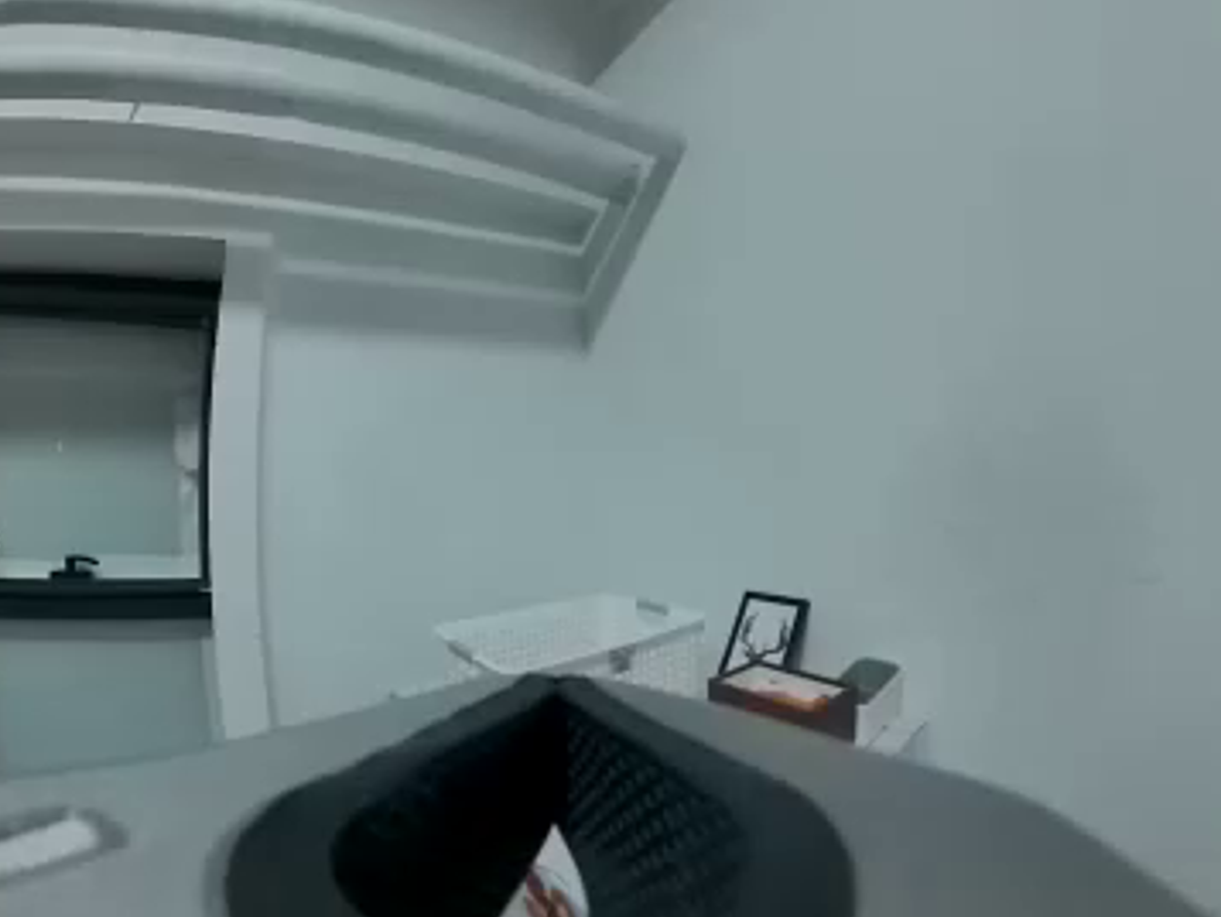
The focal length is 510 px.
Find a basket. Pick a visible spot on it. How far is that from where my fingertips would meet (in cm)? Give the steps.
Where the fingertips would meet: pixel (521, 662), depth ≈ 10.7 cm
Basket: pixel (566, 638), depth ≈ 88.9 cm
Forward = object depth - fingertip depth = 88.9 - 10.7 = 78.2 cm
Right of the fingertips ≈ 3.0 cm
Down from the fingertips ≈ 34.1 cm
Straight-line distance = sqrt(forward^2 + right^2 + down^2) = sqrt(78.2^2 + 3.0^2 + 34.1^2) = 85.4 cm
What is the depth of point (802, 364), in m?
0.96
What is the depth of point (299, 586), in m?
1.17
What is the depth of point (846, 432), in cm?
87.1
